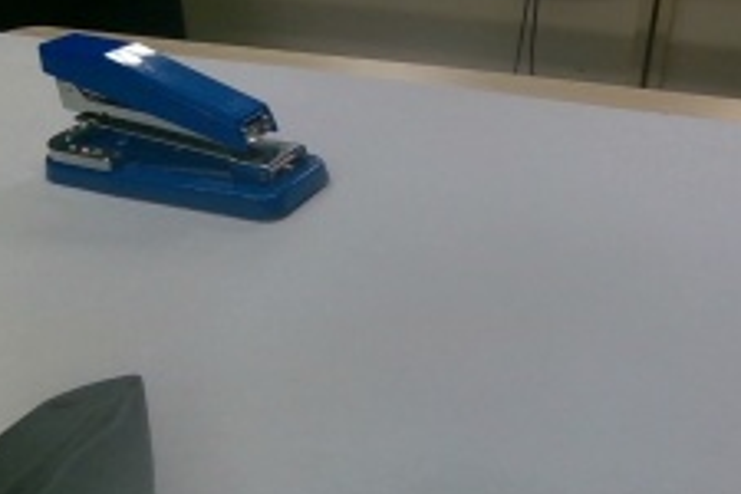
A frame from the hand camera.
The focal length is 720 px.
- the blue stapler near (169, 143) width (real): 6 cm
